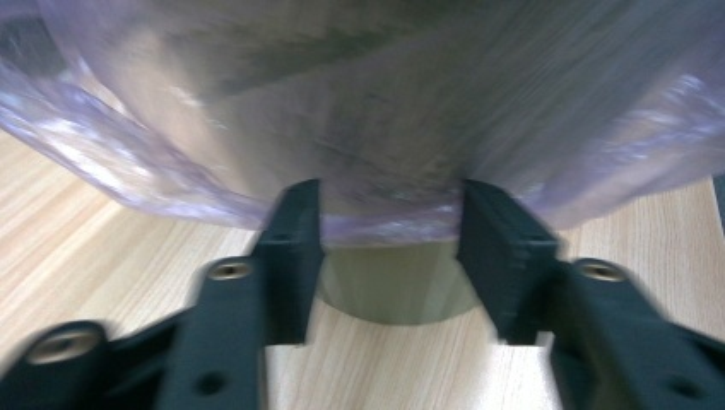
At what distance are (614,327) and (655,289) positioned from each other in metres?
0.210

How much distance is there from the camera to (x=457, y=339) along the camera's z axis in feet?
0.669

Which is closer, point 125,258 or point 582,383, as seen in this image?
point 582,383

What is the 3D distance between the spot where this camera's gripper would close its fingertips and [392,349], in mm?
119

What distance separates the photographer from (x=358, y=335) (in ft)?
0.682

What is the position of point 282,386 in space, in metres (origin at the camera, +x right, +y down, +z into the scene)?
(-0.042, 0.095, 0.193)

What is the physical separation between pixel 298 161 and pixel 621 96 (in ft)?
0.251

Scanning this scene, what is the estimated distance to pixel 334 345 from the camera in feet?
0.673

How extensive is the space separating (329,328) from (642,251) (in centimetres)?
20.1

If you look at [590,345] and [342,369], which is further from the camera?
[342,369]

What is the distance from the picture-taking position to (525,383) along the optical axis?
0.188 meters

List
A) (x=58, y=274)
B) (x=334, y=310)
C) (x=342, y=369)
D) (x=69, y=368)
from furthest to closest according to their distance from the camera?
1. (x=58, y=274)
2. (x=334, y=310)
3. (x=342, y=369)
4. (x=69, y=368)

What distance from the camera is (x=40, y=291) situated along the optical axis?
0.236 metres

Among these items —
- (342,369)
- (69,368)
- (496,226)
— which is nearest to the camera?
(69,368)

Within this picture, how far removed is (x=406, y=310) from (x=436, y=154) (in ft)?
0.406

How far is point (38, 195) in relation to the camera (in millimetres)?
291

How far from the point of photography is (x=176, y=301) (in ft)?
0.743

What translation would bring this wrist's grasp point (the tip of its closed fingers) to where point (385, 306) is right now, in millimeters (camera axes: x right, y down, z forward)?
(2, 51, 81)

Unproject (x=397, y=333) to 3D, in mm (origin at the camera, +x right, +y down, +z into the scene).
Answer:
(19, 72, 207)

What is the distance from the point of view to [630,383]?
4.8cm

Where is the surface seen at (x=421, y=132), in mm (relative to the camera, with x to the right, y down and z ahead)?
(13, -17, 85)

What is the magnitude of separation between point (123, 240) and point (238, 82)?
23.2 cm

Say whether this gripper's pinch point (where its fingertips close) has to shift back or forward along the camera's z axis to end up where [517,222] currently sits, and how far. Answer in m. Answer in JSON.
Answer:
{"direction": "back", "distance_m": 0.032}

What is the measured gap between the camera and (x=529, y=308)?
0.078 metres

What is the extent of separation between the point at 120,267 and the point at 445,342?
213mm

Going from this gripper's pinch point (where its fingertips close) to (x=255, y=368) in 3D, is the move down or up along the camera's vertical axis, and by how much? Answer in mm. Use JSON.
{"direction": "down", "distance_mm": 20}

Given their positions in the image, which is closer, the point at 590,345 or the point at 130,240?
the point at 590,345
